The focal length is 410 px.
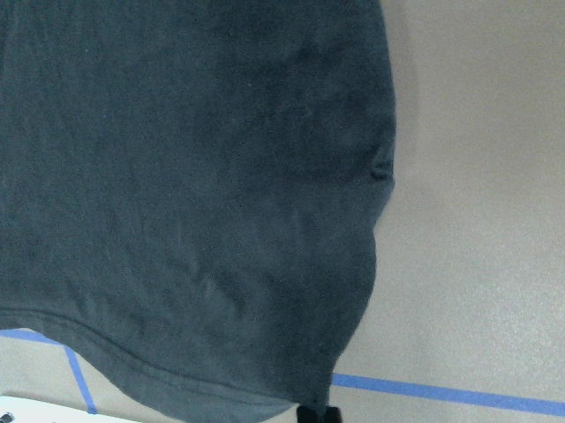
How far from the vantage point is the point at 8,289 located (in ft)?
1.01

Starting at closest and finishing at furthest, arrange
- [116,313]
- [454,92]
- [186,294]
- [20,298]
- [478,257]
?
[454,92] < [478,257] < [186,294] < [116,313] < [20,298]

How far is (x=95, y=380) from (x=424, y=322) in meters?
0.27

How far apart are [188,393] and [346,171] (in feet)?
0.58

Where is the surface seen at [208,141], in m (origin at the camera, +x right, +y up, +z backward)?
(-0.041, 0.037, -0.222)

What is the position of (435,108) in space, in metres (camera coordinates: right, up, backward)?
(0.070, 0.047, -0.189)

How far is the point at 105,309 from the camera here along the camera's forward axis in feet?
0.93

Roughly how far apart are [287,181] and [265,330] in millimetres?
89

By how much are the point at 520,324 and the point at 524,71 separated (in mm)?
128

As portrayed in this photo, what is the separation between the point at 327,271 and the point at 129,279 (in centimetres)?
13.6

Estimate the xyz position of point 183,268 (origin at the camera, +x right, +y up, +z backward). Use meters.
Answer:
(-0.062, -0.036, -0.252)

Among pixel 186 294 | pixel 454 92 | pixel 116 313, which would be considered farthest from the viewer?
pixel 116 313

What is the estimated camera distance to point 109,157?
248 millimetres

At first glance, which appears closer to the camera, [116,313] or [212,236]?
[212,236]

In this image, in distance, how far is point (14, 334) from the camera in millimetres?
353

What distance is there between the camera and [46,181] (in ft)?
0.90

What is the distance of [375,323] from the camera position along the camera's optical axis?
24.1cm

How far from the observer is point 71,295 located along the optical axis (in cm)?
29.1

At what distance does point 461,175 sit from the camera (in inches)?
7.72

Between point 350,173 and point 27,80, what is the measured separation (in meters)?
0.21

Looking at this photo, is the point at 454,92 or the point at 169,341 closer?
the point at 454,92

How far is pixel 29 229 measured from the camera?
29.2 centimetres

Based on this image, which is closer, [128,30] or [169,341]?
[128,30]
